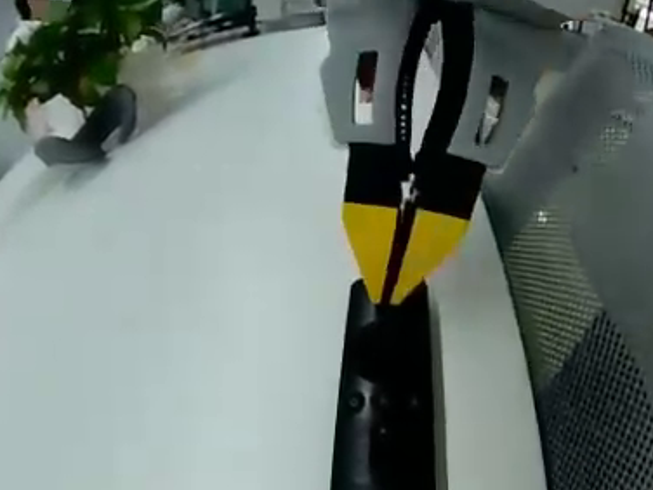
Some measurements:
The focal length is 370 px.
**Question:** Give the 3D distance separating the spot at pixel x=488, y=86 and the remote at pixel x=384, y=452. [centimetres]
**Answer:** Somewhere around 12.3 cm.

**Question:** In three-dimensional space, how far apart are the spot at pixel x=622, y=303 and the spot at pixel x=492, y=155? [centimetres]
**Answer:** 9.5 cm or so.

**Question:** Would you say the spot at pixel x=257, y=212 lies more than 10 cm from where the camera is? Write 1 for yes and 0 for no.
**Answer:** 1

